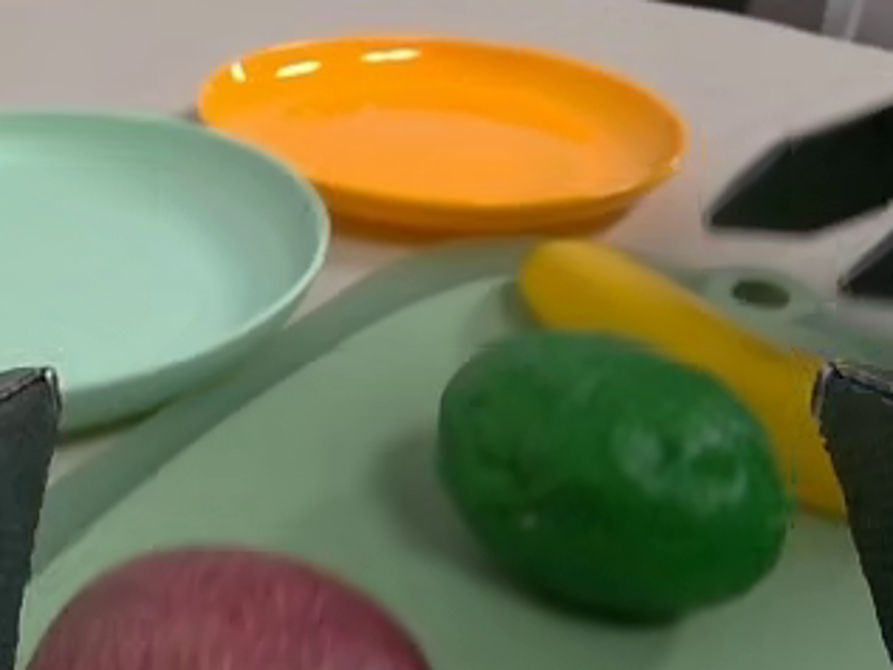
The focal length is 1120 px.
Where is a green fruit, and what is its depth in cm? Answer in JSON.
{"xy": [606, 470], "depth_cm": 20.4}
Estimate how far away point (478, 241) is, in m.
0.377
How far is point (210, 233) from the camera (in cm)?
36.9
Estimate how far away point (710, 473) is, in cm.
20.3
